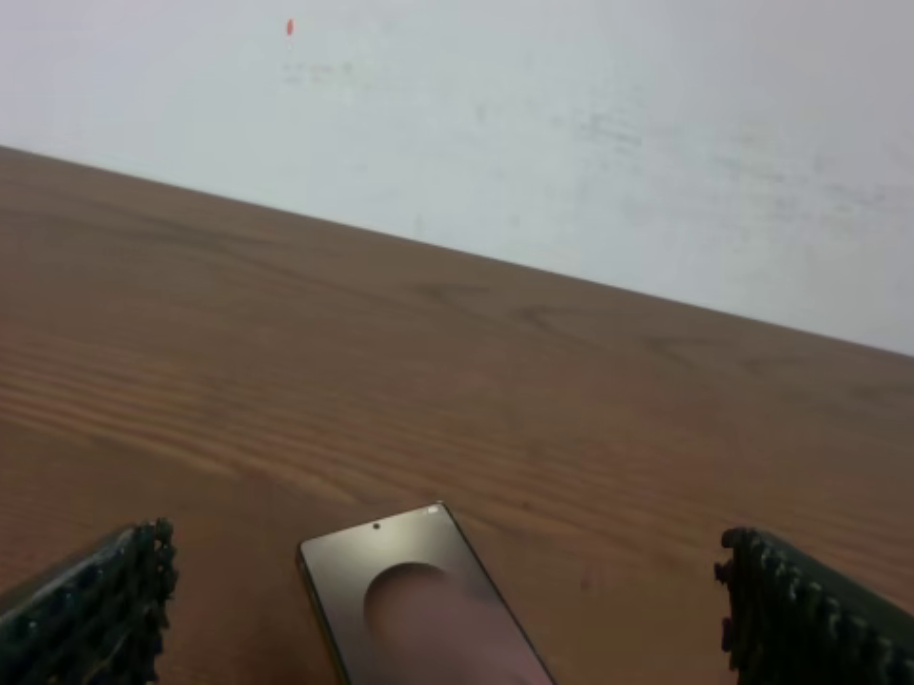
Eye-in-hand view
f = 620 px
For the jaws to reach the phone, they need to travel 1.9 cm to the left, 14.9 cm down and 11.1 cm forward.
